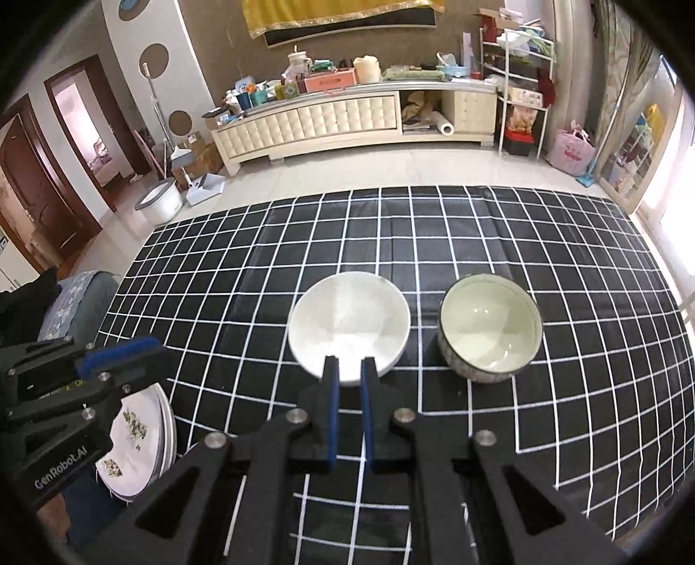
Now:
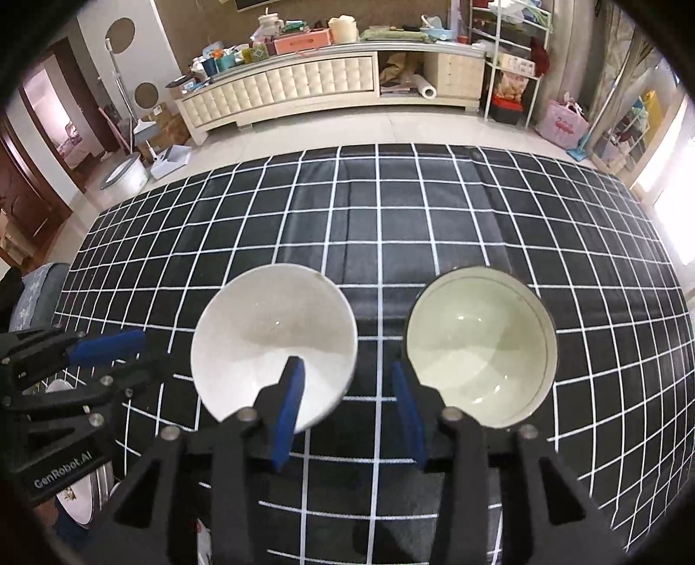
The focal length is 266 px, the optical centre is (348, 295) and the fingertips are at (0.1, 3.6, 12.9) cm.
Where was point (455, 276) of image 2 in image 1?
[469, 281]
